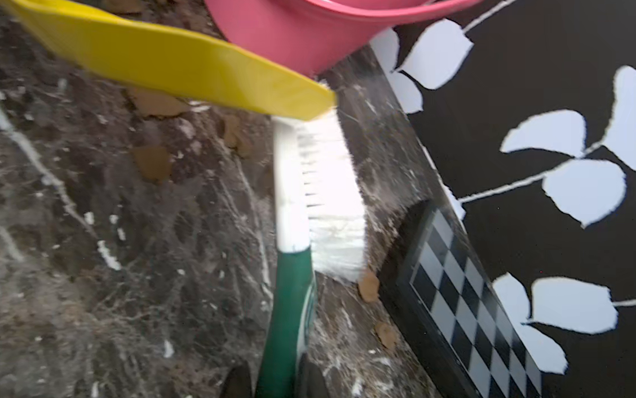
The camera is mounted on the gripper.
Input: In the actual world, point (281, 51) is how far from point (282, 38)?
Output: 1.3 cm
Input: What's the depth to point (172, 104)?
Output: 25.4 cm
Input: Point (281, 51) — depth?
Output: 31.7 cm
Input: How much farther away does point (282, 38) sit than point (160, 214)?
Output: 7.8 cm
